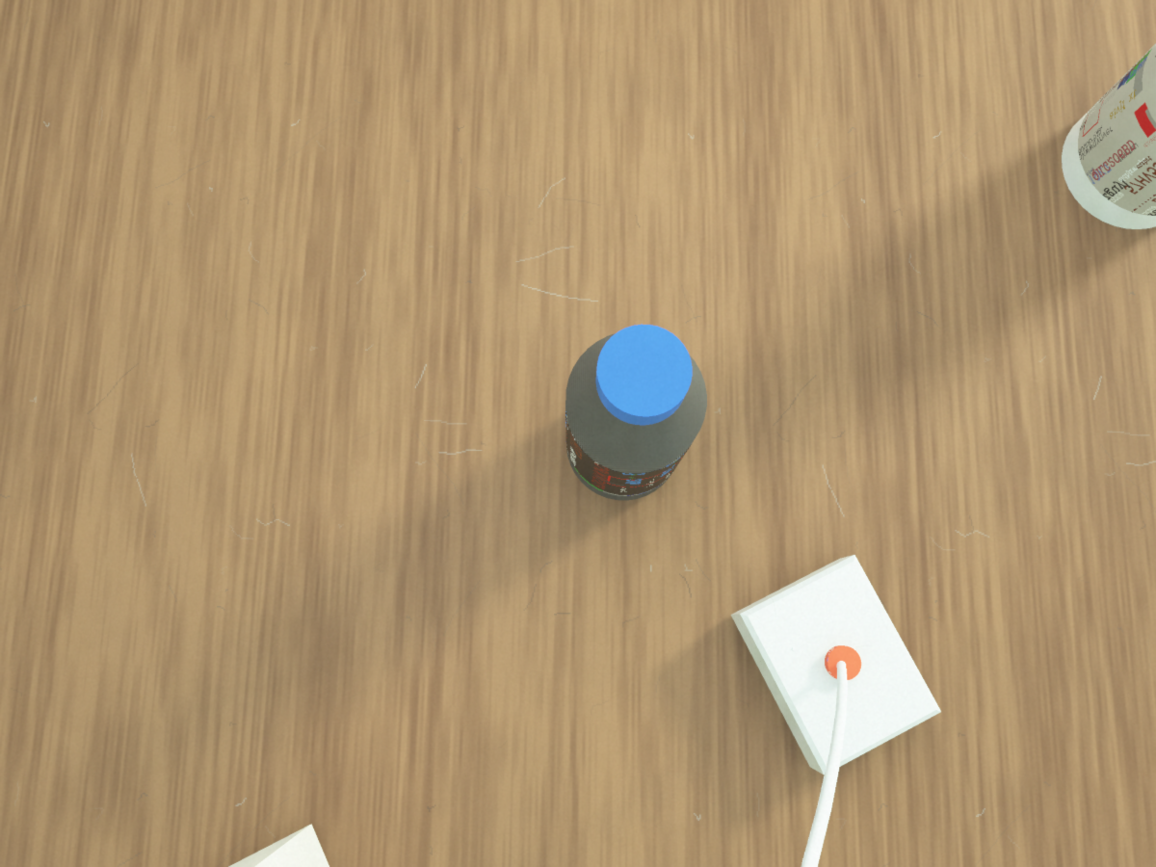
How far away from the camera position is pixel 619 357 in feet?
1.000

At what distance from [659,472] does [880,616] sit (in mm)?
111

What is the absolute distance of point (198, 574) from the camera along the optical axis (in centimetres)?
41.2

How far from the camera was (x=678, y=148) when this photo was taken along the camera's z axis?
0.454 metres

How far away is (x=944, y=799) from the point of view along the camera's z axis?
1.302ft

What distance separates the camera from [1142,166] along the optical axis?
0.406 meters

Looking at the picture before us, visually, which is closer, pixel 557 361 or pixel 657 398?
pixel 657 398

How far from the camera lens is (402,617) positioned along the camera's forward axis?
1.344ft

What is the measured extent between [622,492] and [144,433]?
211 mm

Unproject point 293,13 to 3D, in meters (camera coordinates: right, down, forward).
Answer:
(-0.137, -0.202, 0.466)

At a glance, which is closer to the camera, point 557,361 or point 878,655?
point 878,655

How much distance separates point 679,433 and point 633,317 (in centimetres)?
12.1

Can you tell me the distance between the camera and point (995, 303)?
0.440m

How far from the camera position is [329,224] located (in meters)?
0.444

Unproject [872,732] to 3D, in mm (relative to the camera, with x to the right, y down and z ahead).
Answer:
(114, 116, 376)

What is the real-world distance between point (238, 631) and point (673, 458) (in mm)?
204

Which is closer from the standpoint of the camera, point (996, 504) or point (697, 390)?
point (697, 390)
